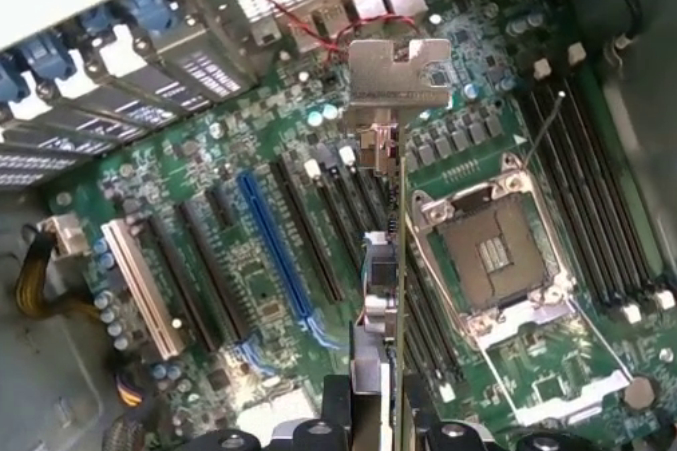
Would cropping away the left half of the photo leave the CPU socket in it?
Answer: yes
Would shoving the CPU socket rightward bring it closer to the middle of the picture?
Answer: no
